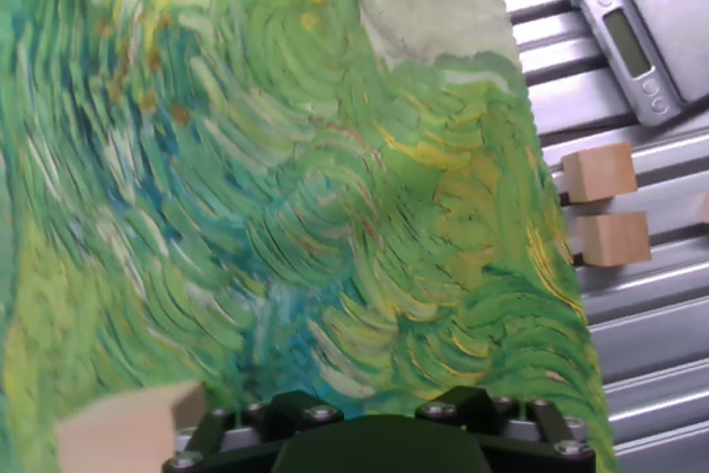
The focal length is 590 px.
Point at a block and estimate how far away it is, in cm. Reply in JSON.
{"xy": [600, 176], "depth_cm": 35.0}
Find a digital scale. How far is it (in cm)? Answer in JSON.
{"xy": [682, 46], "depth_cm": 36.2}
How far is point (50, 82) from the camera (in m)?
0.362
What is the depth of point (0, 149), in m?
0.361
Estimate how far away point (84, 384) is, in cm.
36.2
